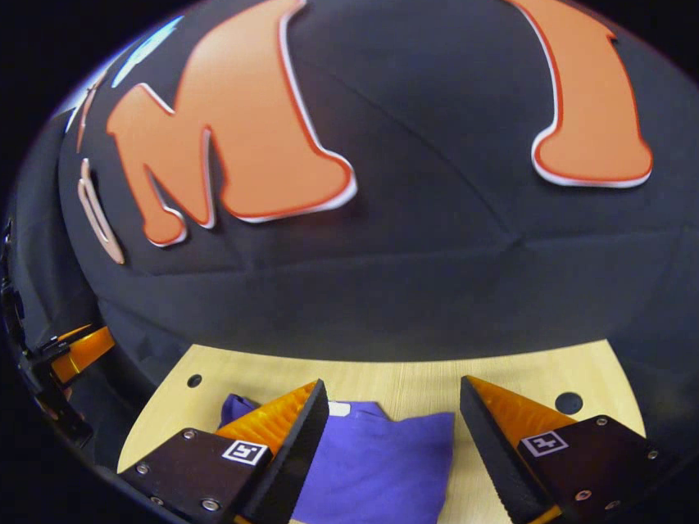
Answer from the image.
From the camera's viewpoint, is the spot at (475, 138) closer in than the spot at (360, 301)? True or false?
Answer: True.
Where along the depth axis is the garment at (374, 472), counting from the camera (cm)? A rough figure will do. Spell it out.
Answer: Twenty-six centimetres.
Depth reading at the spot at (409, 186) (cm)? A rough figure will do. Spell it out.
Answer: Twenty-three centimetres.
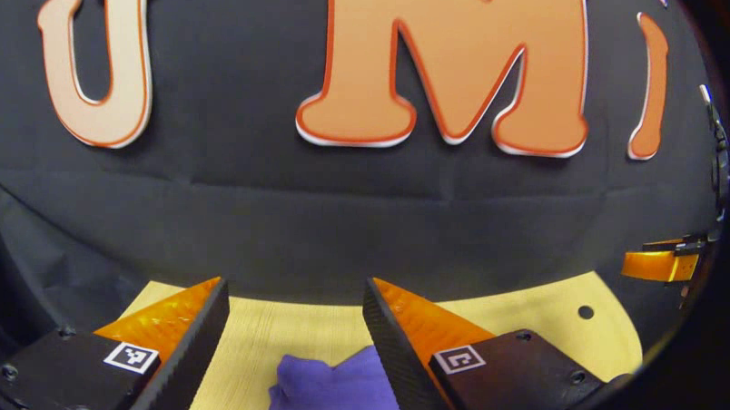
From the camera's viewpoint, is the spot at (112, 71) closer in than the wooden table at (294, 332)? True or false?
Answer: True.
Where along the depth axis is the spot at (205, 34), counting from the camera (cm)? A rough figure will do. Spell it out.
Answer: Twenty-three centimetres.
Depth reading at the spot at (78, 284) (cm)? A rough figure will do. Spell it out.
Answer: Forty-five centimetres.
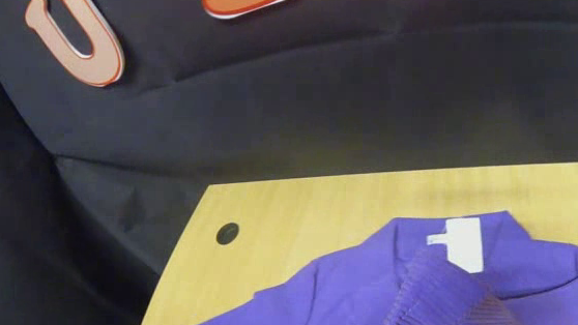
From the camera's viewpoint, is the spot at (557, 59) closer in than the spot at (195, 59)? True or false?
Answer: True.
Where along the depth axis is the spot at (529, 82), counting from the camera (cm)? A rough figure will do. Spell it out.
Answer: Thirty centimetres.
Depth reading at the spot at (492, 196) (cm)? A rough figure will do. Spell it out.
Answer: Forty-five centimetres.
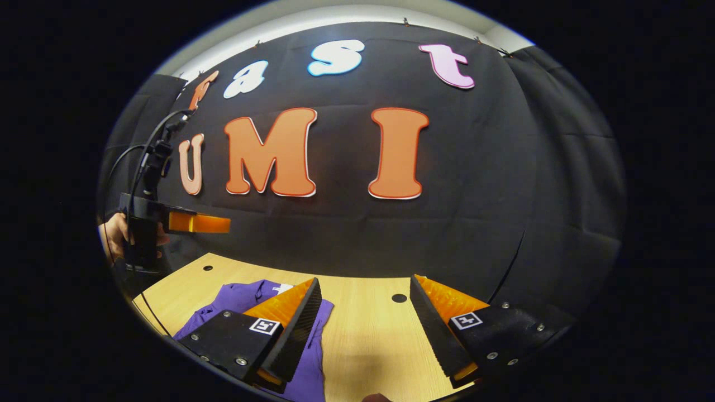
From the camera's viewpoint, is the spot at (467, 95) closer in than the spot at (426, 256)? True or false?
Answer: True.
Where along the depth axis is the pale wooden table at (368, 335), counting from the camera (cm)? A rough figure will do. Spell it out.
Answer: Thirty-five centimetres.
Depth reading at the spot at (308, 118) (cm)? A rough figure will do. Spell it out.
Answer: Forty-five centimetres.
